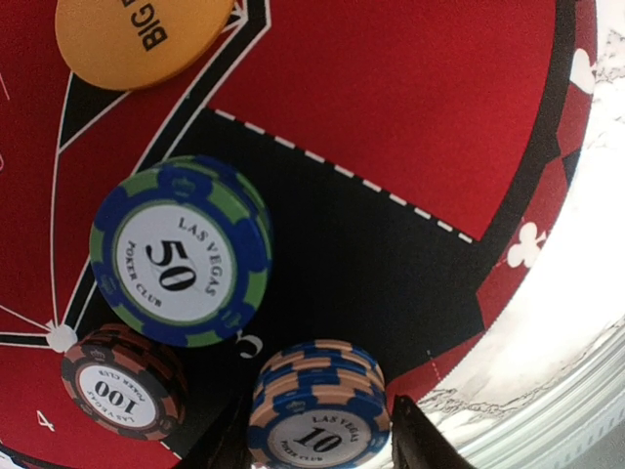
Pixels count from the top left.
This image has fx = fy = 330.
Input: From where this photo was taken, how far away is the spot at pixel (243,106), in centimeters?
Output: 6.9
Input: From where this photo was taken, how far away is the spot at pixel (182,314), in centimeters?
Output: 6.6
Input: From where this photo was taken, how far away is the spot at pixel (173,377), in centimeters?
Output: 8.1
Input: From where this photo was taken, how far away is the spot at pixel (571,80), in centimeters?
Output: 7.1
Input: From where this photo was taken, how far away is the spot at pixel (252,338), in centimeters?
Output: 8.8
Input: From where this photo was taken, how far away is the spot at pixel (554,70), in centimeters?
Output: 7.0
